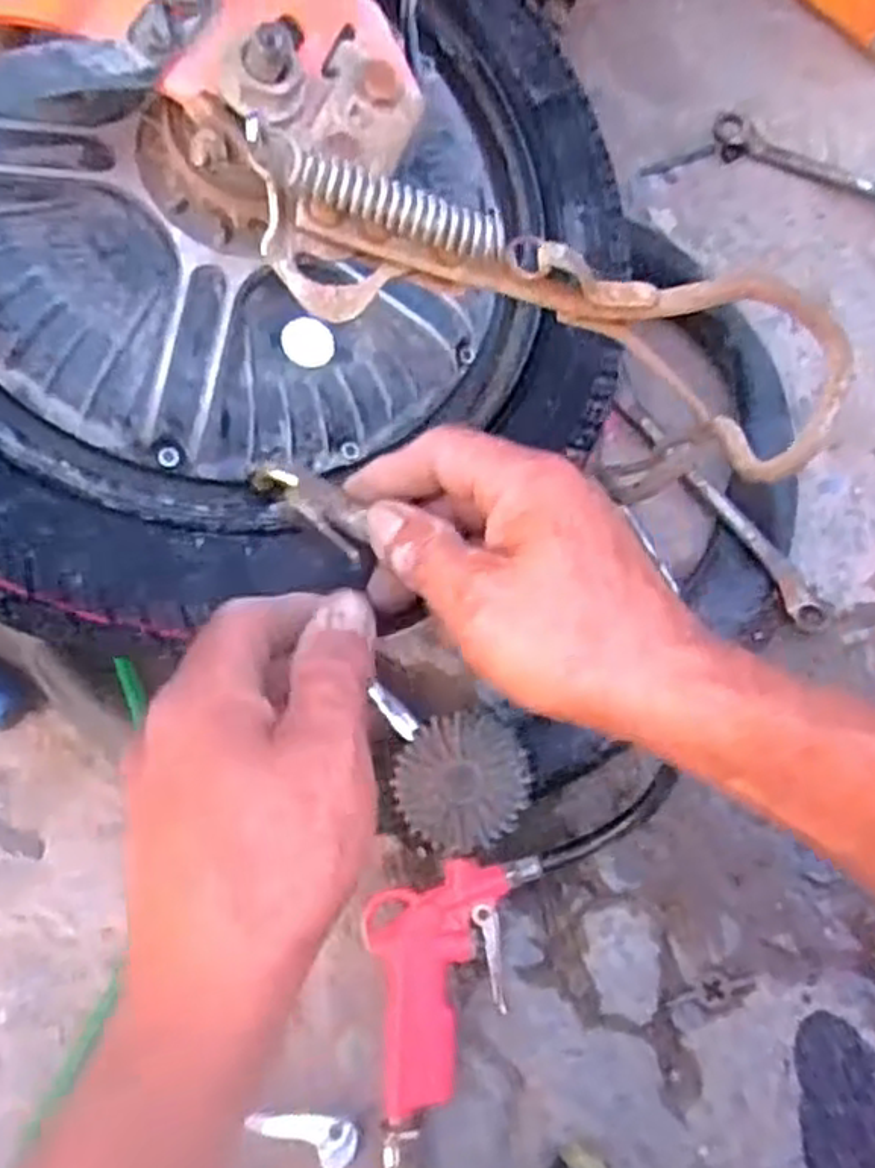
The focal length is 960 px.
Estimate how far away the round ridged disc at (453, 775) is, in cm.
49.2
